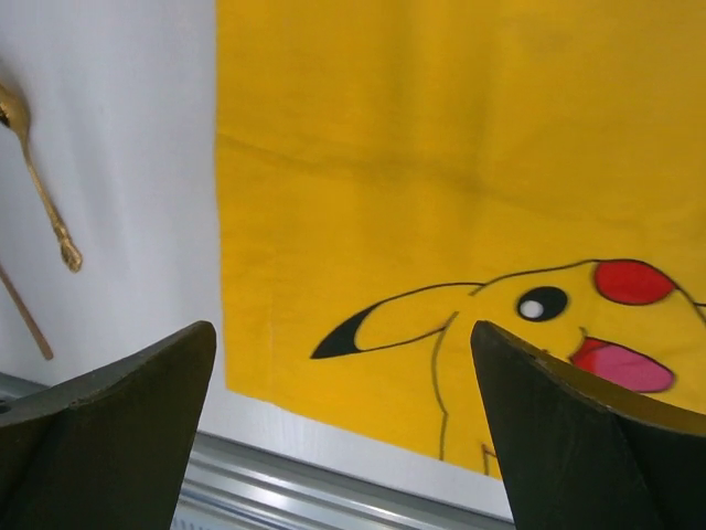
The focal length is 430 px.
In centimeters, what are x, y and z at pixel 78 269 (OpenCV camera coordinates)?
(-23.1, 0.1, 36.1)

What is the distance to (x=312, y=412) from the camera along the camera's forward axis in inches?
13.31

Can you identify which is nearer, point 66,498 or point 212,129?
point 66,498

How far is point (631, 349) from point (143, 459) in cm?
25.1

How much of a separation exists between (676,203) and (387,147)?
5.80 inches

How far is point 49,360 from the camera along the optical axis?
1.391ft

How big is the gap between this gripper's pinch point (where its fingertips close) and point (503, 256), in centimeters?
13.4

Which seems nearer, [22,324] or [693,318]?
[693,318]

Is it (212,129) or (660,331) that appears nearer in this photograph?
(660,331)

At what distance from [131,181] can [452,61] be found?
23.2 centimetres

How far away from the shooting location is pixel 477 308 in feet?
0.86

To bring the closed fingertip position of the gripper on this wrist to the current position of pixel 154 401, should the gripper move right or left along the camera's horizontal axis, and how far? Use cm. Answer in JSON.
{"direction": "left", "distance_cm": 4.4}

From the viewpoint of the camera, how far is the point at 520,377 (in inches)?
4.29

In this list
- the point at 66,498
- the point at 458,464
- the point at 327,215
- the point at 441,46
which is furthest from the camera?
the point at 458,464

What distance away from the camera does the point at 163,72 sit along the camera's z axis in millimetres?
268

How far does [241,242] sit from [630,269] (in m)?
0.24

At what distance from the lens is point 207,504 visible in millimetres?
431

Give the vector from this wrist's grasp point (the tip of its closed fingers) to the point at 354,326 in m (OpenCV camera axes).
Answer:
(0.005, 0.019, 0.146)

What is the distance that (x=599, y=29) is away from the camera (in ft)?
0.63

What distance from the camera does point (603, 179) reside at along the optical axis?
0.705 ft

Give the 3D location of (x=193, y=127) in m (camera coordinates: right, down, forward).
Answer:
(-0.102, -0.091, 0.276)

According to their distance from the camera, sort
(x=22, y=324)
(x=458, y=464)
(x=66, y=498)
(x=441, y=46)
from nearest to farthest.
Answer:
(x=66, y=498) < (x=441, y=46) < (x=458, y=464) < (x=22, y=324)

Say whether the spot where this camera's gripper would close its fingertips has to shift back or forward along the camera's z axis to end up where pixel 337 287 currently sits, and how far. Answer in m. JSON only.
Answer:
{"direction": "forward", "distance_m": 0.138}

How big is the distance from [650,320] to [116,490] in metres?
0.26

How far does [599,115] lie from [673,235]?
72 mm

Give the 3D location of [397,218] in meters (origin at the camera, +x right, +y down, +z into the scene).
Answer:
(0.026, -0.030, 0.256)

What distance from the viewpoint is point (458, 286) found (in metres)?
0.26
